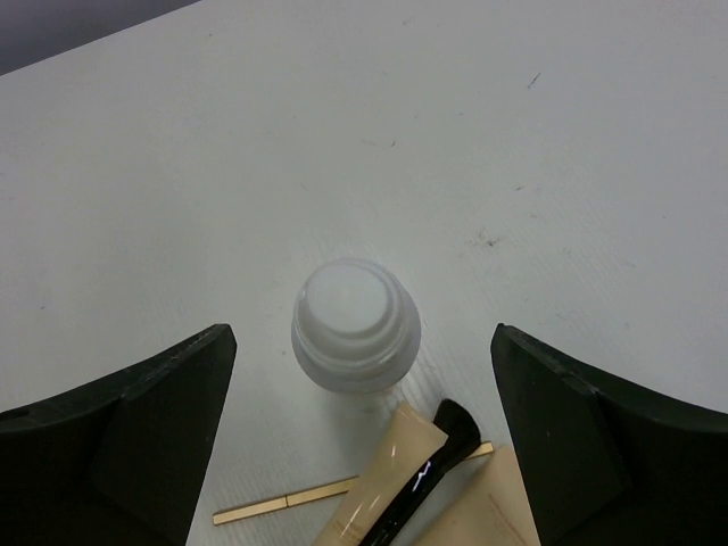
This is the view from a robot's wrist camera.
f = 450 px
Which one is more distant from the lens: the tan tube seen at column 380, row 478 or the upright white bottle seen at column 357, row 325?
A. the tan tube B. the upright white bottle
A
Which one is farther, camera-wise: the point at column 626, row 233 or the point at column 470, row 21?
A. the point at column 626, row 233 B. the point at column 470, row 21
B
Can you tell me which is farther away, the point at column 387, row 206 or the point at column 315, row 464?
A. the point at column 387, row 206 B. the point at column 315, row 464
A
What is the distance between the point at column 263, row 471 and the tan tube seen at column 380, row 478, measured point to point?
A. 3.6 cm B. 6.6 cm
B
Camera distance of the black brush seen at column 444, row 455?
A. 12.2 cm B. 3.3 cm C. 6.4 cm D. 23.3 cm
D
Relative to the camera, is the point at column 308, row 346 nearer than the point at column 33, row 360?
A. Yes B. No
A
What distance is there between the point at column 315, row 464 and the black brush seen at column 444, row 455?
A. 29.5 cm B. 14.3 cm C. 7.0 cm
C
